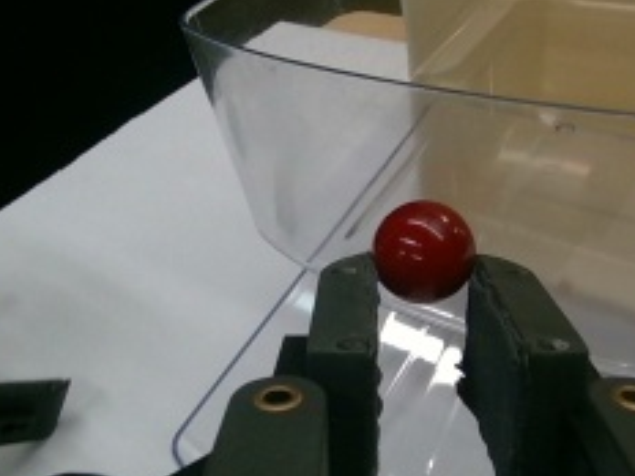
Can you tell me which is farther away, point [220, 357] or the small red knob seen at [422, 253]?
point [220, 357]
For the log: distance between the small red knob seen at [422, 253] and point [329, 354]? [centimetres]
3.9cm
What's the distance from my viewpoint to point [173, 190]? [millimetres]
376mm
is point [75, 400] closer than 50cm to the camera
yes
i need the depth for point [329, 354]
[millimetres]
76mm
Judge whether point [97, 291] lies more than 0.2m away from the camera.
yes
